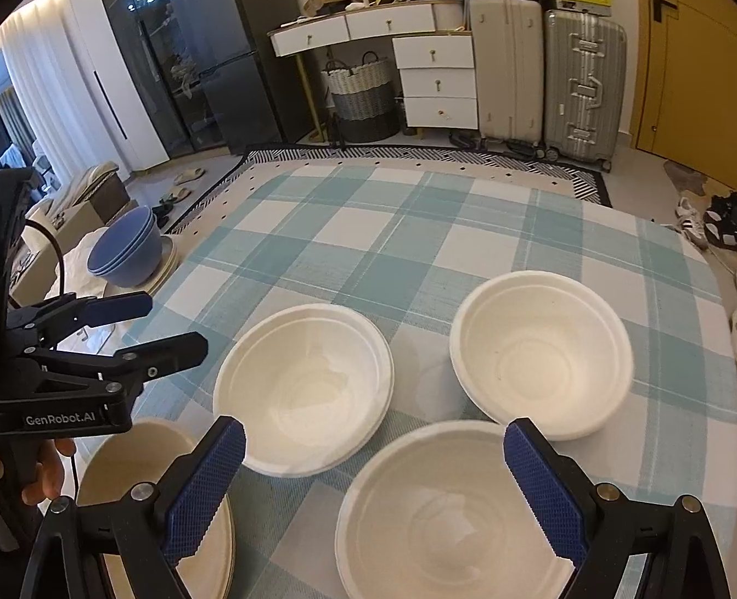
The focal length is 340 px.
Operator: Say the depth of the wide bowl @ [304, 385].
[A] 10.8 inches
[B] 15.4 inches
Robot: A
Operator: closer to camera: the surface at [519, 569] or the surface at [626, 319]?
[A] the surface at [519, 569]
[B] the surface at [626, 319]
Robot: A
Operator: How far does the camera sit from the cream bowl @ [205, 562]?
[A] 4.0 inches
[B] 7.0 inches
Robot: B
